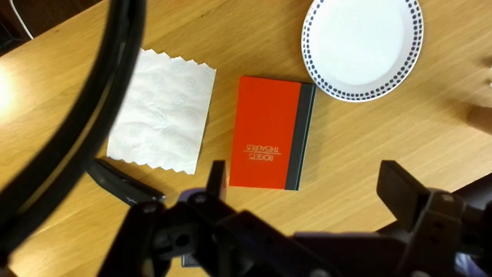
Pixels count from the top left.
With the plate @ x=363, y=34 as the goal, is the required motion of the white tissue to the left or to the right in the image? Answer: right
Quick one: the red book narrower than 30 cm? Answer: yes
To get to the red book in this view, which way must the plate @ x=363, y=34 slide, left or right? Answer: left
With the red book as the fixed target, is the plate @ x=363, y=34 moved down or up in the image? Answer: down
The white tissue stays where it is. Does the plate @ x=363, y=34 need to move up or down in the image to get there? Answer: down
